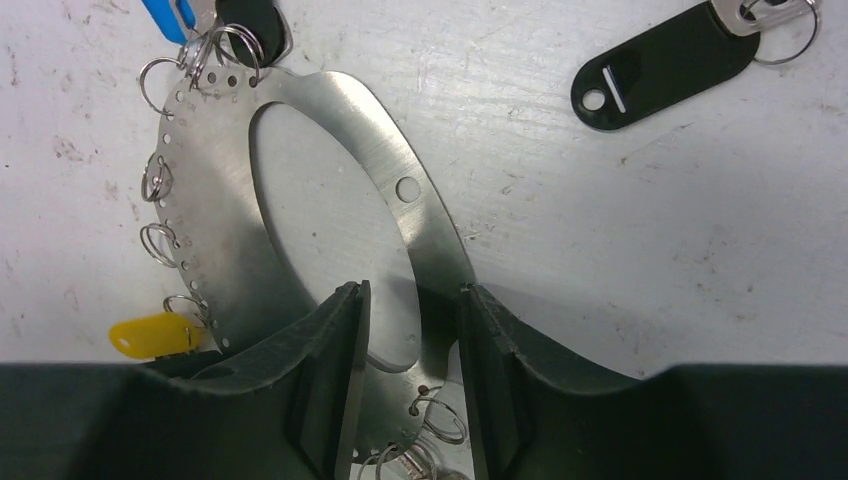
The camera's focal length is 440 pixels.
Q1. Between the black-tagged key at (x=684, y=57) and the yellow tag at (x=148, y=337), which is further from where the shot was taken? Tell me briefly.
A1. The yellow tag.

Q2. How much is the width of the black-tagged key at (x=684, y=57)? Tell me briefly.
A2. About 22 mm across.

